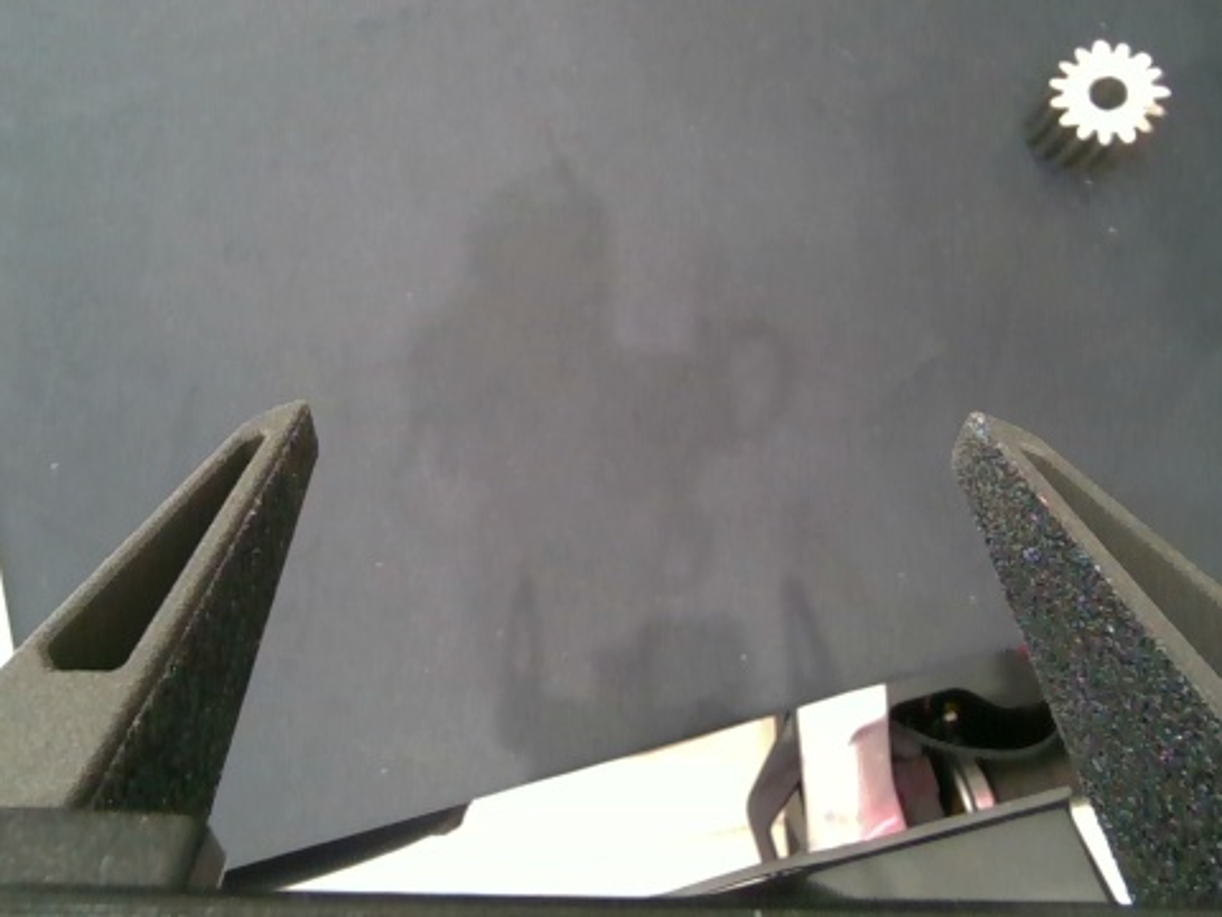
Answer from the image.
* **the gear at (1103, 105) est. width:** 0.04 m
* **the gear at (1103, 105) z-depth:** 0.32 m
